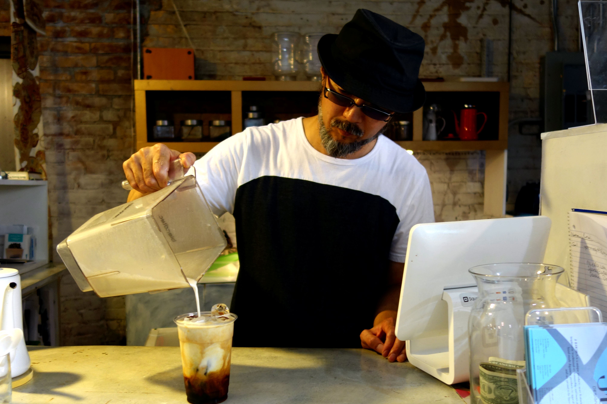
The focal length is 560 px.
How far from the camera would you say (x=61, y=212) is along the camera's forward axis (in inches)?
135

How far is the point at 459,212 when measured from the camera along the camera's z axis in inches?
141

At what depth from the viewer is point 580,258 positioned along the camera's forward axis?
3.84ft

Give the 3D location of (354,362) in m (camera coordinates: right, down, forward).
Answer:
(0.11, 0.35, 1.20)

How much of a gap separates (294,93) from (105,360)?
2.43 m

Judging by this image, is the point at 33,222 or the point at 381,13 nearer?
the point at 33,222

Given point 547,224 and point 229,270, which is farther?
point 229,270

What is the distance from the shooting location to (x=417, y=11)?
3.50m

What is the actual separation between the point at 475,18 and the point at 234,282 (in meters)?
2.22

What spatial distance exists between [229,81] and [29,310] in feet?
5.04

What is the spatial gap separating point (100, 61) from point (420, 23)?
6.38 feet

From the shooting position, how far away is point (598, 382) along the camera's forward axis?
0.76 m

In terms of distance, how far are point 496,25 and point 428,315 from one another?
2.95m

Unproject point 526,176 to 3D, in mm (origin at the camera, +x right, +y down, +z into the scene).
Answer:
(1425, -161, 3586)

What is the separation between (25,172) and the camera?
108 inches

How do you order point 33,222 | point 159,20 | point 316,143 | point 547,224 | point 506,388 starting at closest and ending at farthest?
point 506,388, point 547,224, point 316,143, point 33,222, point 159,20

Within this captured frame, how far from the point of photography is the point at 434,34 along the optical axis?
3.51m

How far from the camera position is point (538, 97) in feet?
11.7

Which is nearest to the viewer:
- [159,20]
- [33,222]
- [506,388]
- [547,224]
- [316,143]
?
[506,388]

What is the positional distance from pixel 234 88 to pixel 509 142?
1.76 m

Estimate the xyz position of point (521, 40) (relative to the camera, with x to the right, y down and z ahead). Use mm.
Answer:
(1367, -1011, 3554)

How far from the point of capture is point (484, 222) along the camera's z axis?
1.07 metres

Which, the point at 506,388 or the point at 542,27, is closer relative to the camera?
the point at 506,388
